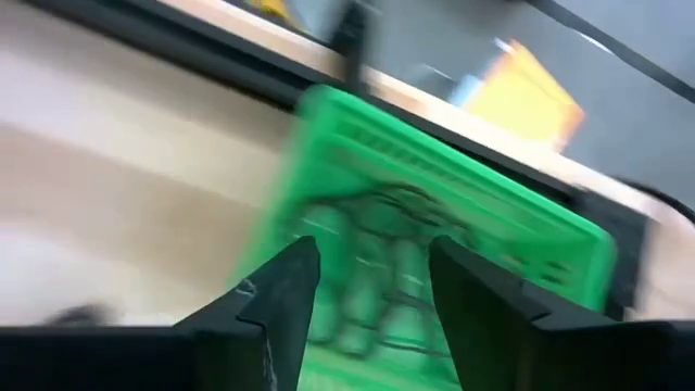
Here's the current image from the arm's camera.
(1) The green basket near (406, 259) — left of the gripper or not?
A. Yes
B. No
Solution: B. No
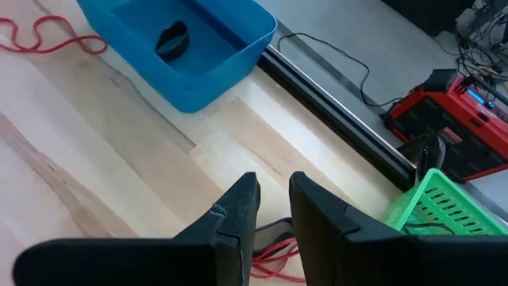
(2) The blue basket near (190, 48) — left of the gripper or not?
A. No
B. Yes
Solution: B. Yes
